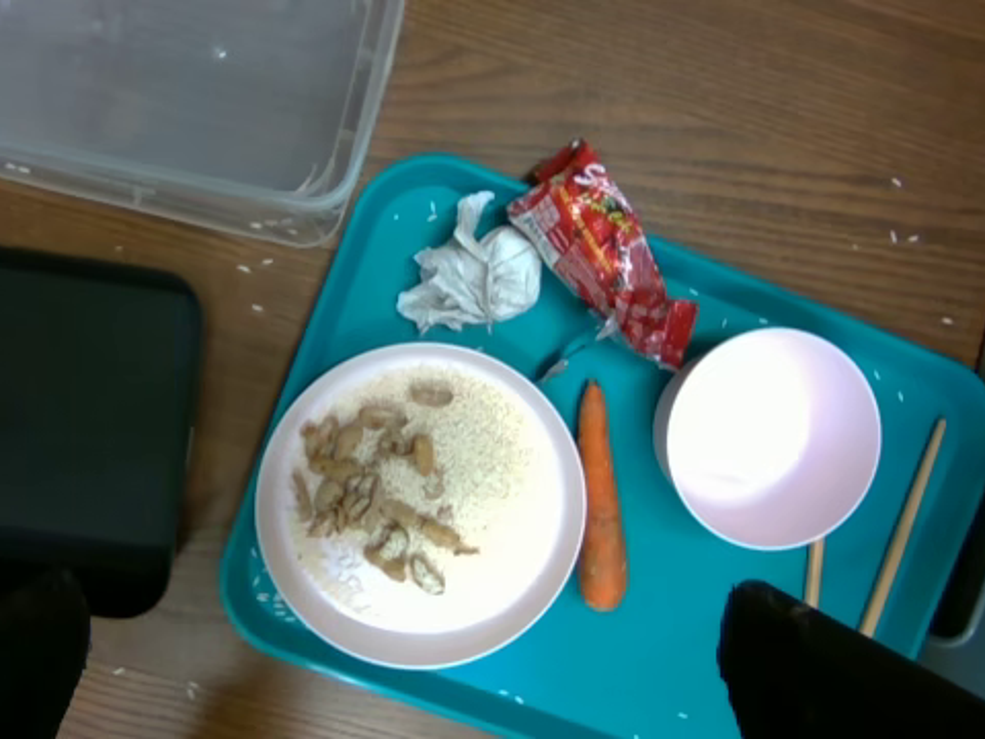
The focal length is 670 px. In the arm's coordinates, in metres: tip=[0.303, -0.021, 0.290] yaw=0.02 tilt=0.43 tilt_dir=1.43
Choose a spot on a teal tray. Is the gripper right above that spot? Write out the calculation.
Teal tray: pixel (674, 657)
Spot straight below the gripper: (368, 412)
Offset right in the image ≈ 0.189 m
Offset up in the image ≈ -0.153 m
Image right, in the arm's axes = (cos(yaw), sin(yaw)) = (cos(0.02), sin(0.02)) = (1.000, 0.020)
Image up, in the arm's axes = (-sin(yaw), cos(yaw)) = (-0.020, 1.000)
Move = offset right * image right + offset up * image up = 0.189 * (1.000, 0.020) + (-0.153) * (-0.020, 1.000) = (0.192, -0.149) m
Target = tip + move = (0.303, -0.021) + (0.192, -0.149) = (0.495, -0.170) m
Distance to move = sqrt(0.192^2 + (-0.149)^2) = 0.243 m
Lined up (within 0.02 m)? 0.243 >= 0.02, so no
